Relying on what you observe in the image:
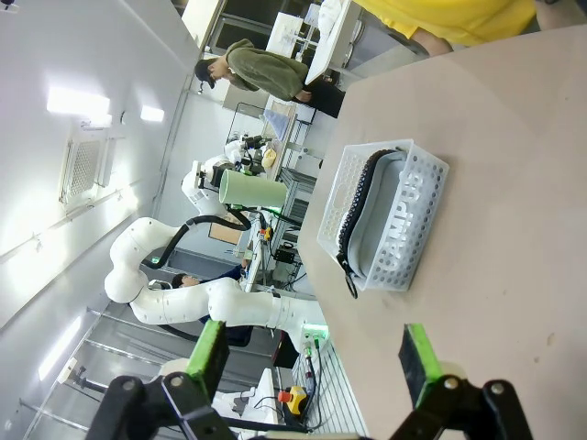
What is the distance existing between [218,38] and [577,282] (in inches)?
226.42

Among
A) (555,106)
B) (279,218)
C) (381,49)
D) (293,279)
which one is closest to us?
(555,106)

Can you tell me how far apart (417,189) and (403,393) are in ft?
0.89

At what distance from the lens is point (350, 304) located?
0.62m

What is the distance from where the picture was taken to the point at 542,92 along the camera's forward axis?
0.27m

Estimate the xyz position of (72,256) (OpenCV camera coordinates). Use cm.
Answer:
(-202.0, 27.1, 255.9)

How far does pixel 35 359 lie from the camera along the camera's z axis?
200.5 centimetres

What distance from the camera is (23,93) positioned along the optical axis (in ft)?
4.52

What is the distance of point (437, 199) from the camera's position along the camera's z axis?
420 mm

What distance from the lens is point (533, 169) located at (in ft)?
0.90

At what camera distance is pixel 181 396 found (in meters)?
0.09

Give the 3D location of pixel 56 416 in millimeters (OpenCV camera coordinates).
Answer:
(-1750, 1400, 1692)

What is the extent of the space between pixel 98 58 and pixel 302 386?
2670mm

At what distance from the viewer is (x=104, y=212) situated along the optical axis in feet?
10.12

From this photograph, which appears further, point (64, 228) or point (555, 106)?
point (64, 228)

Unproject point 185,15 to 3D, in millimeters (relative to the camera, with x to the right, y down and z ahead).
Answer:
(-1546, -3018, 3891)

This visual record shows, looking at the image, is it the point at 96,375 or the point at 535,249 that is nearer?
the point at 535,249

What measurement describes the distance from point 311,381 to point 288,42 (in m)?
3.85

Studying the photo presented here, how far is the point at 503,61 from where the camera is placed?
13.10 inches

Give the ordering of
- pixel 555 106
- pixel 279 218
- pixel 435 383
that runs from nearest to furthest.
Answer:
pixel 435 383, pixel 555 106, pixel 279 218

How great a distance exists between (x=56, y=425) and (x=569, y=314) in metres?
2.77

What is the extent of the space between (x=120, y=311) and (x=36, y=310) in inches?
46.03
